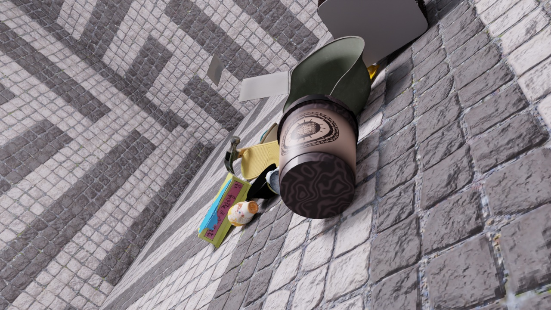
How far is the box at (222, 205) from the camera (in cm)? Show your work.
Opposite edges: (240, 179), (207, 241)
Actual span ~ 22.5 cm
Apparent span = sqrt((240 - 207)**2 + (241 - 179)**2) = 70 px
Focal length ~ 390 px
Depth = focal length * actual span / apparent span = 390 * 22.5 / 70 = 125.4 cm
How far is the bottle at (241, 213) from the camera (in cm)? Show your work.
Opposite edges: (227, 212), (257, 212)
Actual span ~ 8.4 cm
Apparent span = 257 - 227 = 30 px
Depth = focal length * actual span / apparent span = 390 * 8.4 / 30 = 109.2 cm
